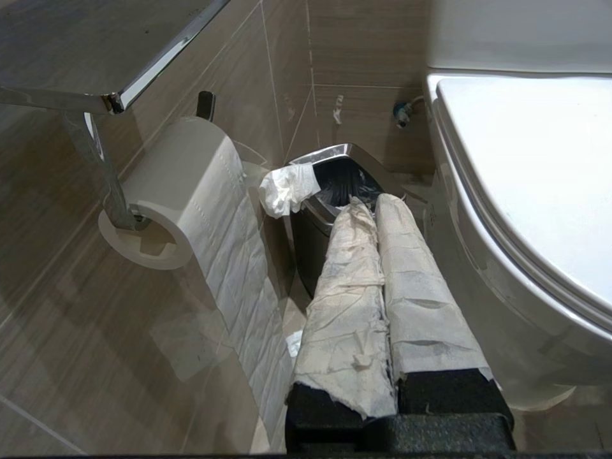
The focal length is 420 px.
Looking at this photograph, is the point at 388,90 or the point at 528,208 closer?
the point at 528,208

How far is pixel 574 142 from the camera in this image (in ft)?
1.789

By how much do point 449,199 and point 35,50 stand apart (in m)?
0.533

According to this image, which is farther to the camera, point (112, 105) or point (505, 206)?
point (505, 206)

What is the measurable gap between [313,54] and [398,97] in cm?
27.1

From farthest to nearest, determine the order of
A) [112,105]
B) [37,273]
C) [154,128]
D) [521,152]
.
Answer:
[521,152] → [154,128] → [37,273] → [112,105]

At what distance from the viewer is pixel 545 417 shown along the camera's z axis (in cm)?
67.1

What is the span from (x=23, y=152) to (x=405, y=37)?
1.026 meters

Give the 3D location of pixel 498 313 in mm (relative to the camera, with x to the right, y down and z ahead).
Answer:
(248, 108, 515)

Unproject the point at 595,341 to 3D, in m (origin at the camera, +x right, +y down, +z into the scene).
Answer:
(0.290, 0.112, 0.393)

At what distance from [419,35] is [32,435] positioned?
1.105 metres

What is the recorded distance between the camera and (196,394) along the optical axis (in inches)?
21.53

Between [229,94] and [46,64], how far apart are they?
15.80 inches

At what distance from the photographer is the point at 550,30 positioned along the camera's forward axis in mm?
658

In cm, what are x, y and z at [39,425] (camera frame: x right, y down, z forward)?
(-18.4, 13.6, 29.6)

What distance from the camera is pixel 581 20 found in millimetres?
640

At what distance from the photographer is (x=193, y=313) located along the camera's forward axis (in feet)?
1.695

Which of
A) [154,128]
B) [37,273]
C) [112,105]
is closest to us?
[112,105]

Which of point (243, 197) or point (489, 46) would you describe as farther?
point (489, 46)

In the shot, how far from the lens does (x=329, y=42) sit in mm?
1128

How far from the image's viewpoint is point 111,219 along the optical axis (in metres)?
0.258

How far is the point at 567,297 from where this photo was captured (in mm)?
398

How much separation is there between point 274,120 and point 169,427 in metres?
0.573
